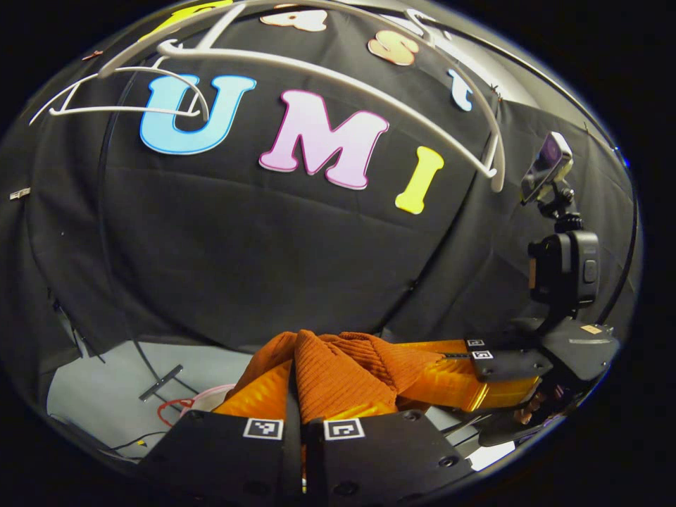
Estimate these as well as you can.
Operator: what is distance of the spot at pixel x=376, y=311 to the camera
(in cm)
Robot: 108.4 cm
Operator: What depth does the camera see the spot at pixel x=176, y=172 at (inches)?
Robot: 18.3 in
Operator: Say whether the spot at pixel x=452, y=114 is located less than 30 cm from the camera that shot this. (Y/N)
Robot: N
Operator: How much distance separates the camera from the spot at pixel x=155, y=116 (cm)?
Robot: 34.2 cm
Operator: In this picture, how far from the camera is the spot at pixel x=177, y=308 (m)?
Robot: 0.730 m
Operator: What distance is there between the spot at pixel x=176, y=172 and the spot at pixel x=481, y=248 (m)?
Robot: 1.177 m
